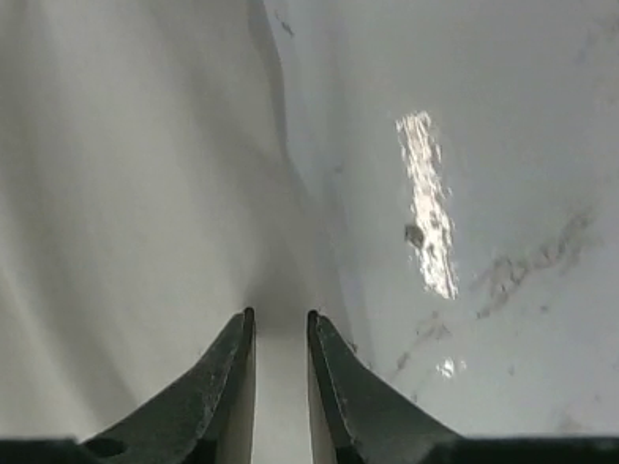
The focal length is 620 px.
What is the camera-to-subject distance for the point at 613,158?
0.158 meters

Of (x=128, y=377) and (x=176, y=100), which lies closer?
(x=176, y=100)

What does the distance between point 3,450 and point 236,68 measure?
0.130 m

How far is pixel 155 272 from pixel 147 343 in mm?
22

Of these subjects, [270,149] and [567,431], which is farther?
[567,431]

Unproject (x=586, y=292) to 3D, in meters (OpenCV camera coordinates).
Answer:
(0.075, 0.017, 0.169)

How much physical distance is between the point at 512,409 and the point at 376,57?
4.23 inches

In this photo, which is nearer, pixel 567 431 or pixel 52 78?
pixel 52 78

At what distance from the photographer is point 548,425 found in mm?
182

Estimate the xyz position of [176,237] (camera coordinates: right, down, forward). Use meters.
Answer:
(-0.036, 0.002, 0.166)

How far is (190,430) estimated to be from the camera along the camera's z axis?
0.081 metres

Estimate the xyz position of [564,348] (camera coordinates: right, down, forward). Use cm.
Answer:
(7.1, 3.3, 17.4)

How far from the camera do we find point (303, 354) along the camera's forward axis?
0.572 ft

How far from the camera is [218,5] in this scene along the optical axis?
0.148 metres

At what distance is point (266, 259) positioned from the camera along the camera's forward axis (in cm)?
16.6

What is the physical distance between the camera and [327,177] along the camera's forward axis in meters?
0.160

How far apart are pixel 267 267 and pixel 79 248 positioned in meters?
0.053

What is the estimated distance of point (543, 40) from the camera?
14.9 cm

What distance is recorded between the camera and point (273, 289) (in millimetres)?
168

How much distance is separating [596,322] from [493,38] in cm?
8.2
